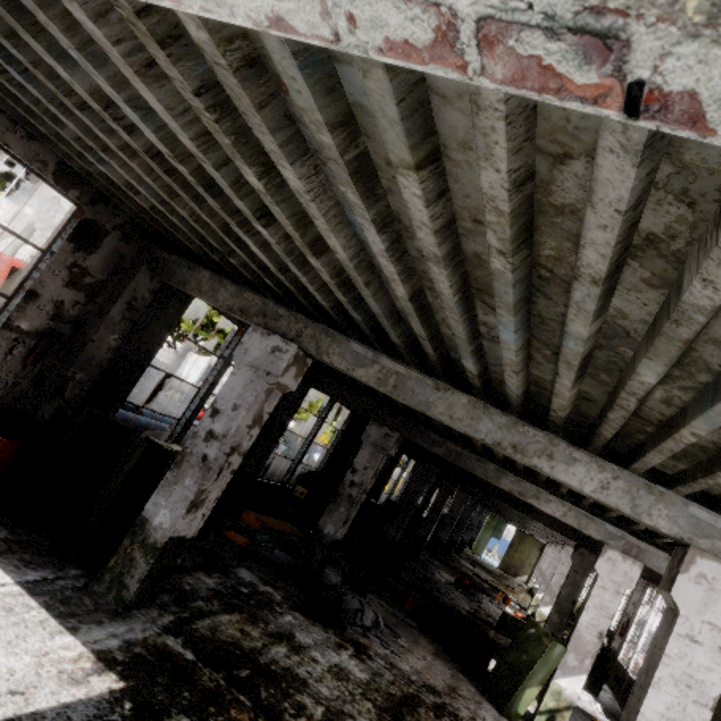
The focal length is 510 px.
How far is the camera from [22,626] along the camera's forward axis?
17.6 feet

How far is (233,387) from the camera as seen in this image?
7.12m

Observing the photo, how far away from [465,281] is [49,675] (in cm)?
514

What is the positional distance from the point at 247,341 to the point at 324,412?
30.9 ft

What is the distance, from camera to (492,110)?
1933mm

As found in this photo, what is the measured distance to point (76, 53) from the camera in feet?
12.1

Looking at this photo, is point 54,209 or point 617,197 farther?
point 54,209

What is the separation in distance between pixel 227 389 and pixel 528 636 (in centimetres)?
811

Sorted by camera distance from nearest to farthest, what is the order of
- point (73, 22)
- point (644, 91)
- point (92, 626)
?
point (644, 91)
point (73, 22)
point (92, 626)

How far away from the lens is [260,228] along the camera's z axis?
5.07m

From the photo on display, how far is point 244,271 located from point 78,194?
2.43 m

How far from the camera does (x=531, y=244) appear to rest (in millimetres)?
2910

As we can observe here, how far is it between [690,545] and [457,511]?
80.7 feet

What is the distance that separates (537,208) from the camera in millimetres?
2590

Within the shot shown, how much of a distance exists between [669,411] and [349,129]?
3358mm

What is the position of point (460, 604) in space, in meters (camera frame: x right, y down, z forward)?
(3.77, 9.04, 18.29)

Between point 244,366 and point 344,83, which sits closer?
point 344,83

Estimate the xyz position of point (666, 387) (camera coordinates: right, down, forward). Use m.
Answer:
(2.34, 0.21, 3.64)

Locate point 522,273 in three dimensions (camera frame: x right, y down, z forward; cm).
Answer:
(103, -55, 312)

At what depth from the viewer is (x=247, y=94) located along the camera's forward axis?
2896mm

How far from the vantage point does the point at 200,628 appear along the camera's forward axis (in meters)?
7.09

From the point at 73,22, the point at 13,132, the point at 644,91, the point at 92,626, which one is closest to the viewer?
the point at 644,91

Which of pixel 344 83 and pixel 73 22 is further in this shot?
pixel 73 22
